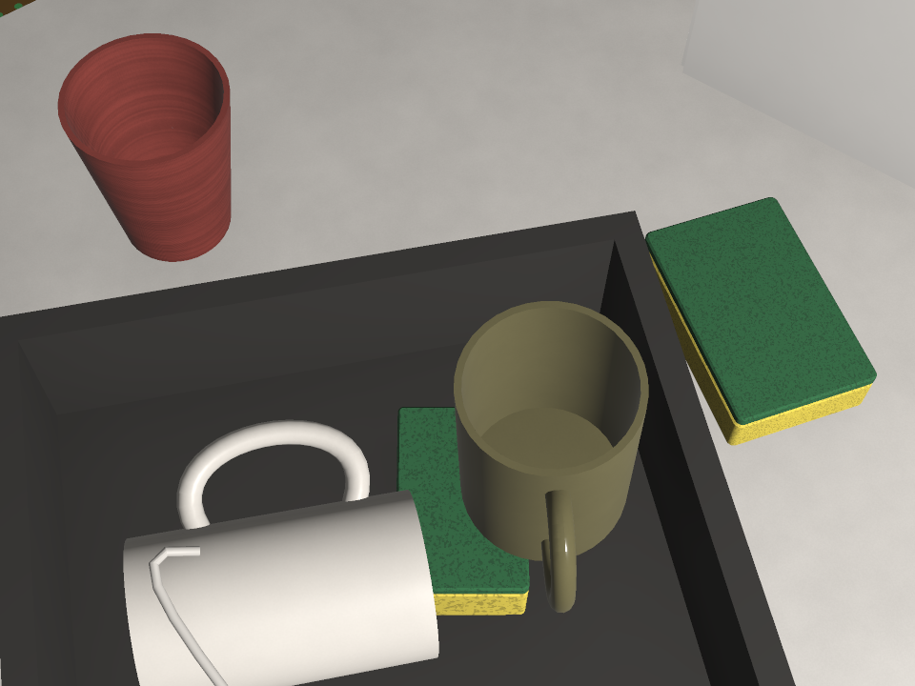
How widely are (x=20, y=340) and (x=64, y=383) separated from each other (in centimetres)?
4.4

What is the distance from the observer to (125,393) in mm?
660

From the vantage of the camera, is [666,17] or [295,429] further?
[666,17]

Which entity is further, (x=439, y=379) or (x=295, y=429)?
(x=439, y=379)

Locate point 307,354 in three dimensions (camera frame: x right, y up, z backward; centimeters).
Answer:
(-7.3, -0.6, -66.5)

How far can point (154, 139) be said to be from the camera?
0.713m

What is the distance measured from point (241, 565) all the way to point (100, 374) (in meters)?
0.165

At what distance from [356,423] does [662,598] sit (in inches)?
6.59

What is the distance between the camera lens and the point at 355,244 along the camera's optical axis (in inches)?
28.36

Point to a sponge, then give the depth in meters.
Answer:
(757, 321), 0.666 meters

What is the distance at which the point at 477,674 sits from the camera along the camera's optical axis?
1.979 ft

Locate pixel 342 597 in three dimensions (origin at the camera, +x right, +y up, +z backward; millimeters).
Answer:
(-43, -96, -517)

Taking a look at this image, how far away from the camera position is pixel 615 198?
2.420 feet

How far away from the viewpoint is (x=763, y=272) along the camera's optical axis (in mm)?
680

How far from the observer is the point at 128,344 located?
62.3 centimetres

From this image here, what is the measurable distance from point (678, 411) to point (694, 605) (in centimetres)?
8.9

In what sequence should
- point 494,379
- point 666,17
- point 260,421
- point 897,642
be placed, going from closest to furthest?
1. point 494,379
2. point 897,642
3. point 260,421
4. point 666,17

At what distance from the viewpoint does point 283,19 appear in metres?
0.799
